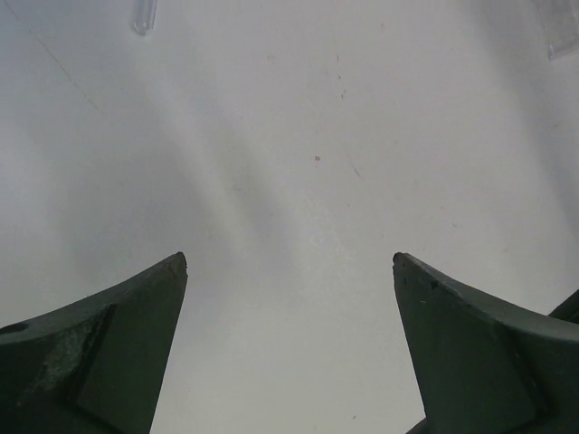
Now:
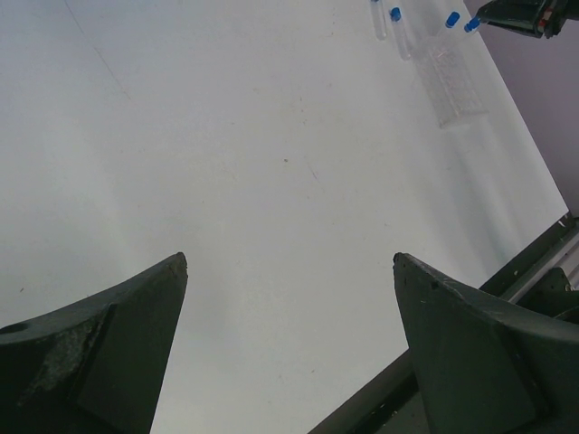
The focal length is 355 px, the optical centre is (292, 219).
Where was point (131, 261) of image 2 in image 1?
hidden
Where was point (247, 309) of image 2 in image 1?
[273, 360]
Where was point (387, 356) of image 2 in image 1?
hidden
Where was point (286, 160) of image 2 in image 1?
[318, 158]
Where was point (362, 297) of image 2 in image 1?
hidden
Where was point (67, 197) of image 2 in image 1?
[41, 261]
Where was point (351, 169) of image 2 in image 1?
[410, 154]
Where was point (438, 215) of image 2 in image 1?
[532, 199]
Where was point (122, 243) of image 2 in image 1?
hidden
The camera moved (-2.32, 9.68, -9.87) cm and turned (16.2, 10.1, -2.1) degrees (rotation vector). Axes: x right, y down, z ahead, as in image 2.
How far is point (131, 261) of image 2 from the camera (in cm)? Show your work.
Match in image 1: hidden, so can't triangulate
Estimated depth ≈ 28.9 cm
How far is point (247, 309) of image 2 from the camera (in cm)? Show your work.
Match in image 1: (273, 360)
Lens distortion: small
Corrected for the turn = (273, 360) rotated by (-16.2, -10.1, 2.1) degrees = (191, 500)
Parallax in y = 500 - 309 = 191 px
Pixels from centre = 500 - 219 = 281 px
Depth = (focal length × move down - pixels from centre × move ahead) / parallax = (355 × 9.68 - 281 × (-9.87)) / 191 = (3436.4 - (-2773.47)) / 191 = 6209.87 / 191 = 32.5 cm
